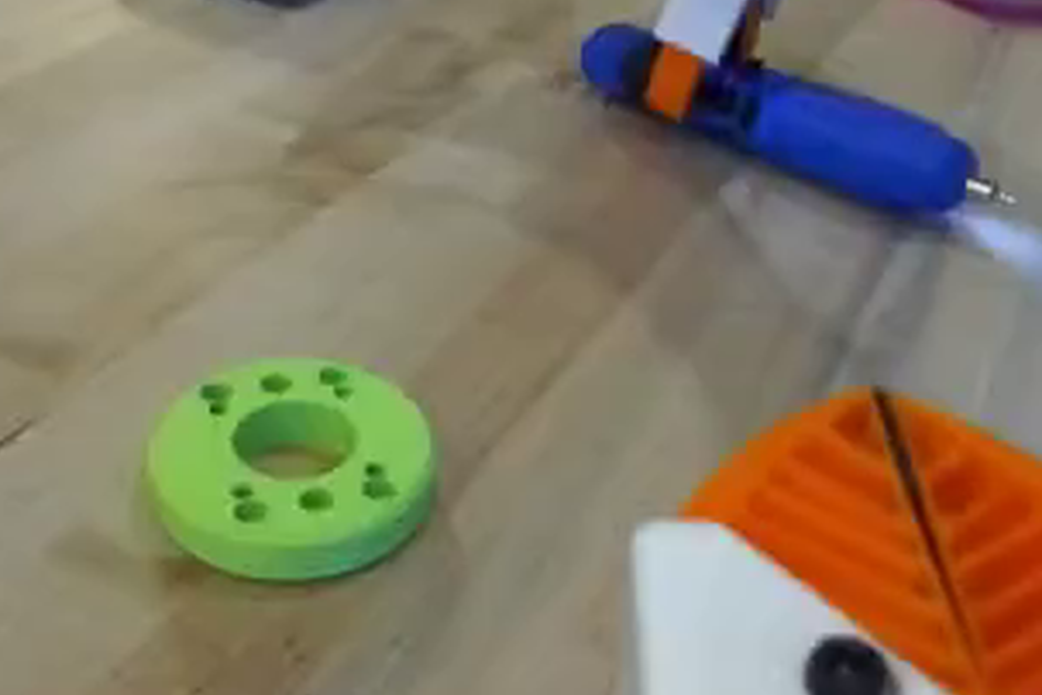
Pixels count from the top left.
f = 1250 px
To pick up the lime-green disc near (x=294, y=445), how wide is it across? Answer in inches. 3.4
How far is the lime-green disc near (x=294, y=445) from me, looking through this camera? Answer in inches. 16.3
